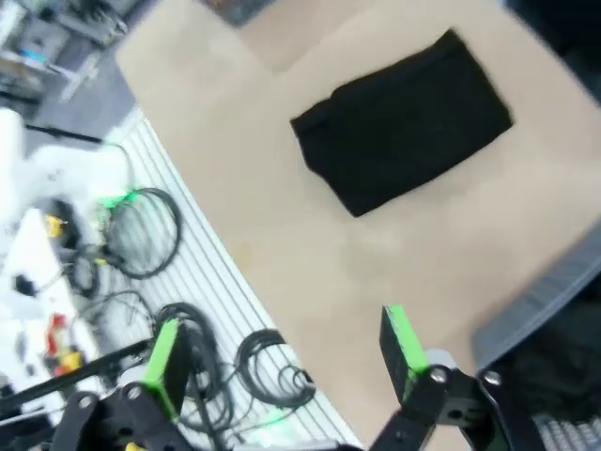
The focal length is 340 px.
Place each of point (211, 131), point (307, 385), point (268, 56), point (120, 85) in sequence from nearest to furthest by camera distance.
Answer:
point (268, 56)
point (211, 131)
point (307, 385)
point (120, 85)

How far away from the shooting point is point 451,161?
0.387m

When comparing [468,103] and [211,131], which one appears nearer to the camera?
[468,103]

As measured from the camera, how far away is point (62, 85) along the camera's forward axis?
6.900 ft

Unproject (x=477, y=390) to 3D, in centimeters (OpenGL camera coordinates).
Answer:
(5.4, -4.8, -8.7)

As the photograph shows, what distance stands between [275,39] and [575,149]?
0.495 m

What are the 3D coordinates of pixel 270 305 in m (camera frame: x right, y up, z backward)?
(-0.044, -0.110, -0.513)

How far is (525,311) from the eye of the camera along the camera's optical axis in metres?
0.324

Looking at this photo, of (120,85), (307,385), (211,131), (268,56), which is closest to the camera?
(268,56)

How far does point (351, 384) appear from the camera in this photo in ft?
1.542

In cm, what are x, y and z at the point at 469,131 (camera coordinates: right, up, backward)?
(20.7, 12.6, -37.0)

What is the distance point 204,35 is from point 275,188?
348 mm

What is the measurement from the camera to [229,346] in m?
0.712

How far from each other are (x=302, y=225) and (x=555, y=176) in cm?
37.0

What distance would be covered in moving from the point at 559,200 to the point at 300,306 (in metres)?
0.401

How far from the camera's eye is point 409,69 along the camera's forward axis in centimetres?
39.4

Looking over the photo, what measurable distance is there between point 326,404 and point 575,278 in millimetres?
525

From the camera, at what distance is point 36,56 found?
1.901 metres

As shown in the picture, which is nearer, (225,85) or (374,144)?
(374,144)

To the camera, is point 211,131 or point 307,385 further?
point 307,385

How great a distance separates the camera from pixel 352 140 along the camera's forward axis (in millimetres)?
422

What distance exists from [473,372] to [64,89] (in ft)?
9.918

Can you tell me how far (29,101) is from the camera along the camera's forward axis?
7.053 feet
